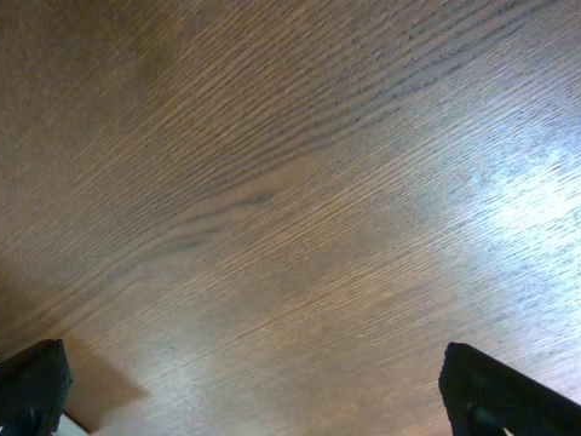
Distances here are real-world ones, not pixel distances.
Q1. How far apart, point to point, are point (x=332, y=380) and point (x=379, y=107)?
A1. My estimate is 19.7 cm.

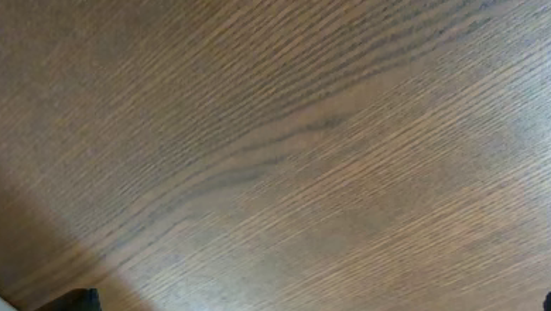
Q2. How far apart, point to point, are point (x=489, y=79) and point (x=307, y=200)?
A2. My estimate is 10.7 cm.

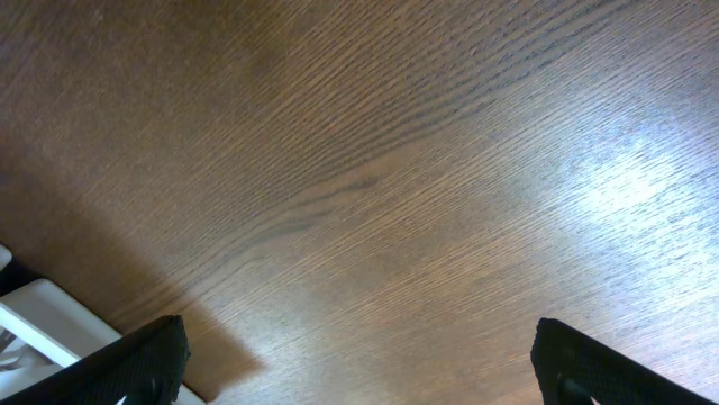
Q3. How far apart, point to point, are point (x=518, y=298) and point (x=462, y=278)?
A3. My estimate is 4.4 cm.

